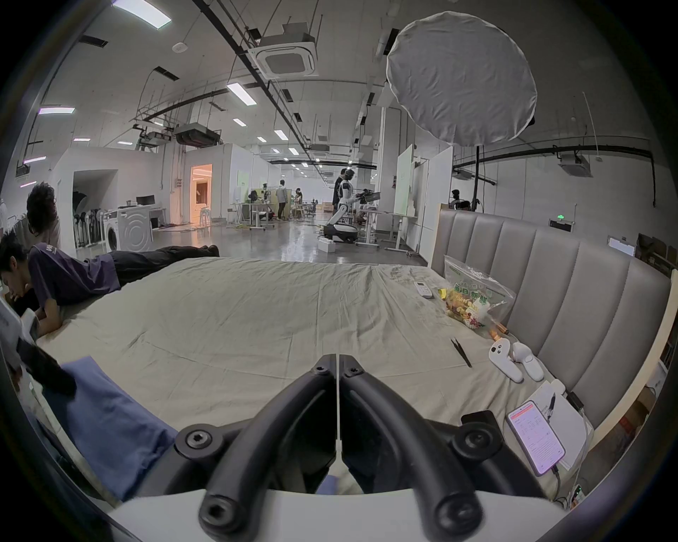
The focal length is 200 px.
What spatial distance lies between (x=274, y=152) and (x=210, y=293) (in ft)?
25.628

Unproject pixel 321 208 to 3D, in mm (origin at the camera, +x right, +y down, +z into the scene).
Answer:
(-633, -2207, 6825)

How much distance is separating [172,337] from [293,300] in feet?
1.280

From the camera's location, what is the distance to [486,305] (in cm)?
45.3

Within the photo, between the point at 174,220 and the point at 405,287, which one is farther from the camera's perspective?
the point at 174,220

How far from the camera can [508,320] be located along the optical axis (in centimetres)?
48.9

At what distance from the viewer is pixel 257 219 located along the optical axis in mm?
5198

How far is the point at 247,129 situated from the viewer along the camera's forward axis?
581.0 cm

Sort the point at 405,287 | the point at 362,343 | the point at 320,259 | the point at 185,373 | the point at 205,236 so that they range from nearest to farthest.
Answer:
the point at 185,373, the point at 362,343, the point at 405,287, the point at 320,259, the point at 205,236

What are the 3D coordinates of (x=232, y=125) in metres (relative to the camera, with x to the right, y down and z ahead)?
(-3.969, -5.432, 5.437)

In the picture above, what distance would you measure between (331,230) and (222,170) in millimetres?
5064

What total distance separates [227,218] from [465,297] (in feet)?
23.592

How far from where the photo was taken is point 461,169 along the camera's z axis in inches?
291.99

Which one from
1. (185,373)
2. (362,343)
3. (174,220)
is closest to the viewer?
(185,373)

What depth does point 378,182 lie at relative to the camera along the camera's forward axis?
17.579 feet

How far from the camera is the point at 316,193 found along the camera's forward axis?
6768 mm

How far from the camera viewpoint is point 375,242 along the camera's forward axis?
4383 mm

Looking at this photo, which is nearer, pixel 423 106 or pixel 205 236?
pixel 423 106

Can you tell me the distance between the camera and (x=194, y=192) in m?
5.824

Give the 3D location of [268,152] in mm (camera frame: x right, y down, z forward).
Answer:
(-2727, -4591, 6574)

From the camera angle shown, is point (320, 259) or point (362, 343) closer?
point (362, 343)

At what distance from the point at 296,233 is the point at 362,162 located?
391.9 centimetres

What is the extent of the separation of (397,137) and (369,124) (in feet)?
5.111
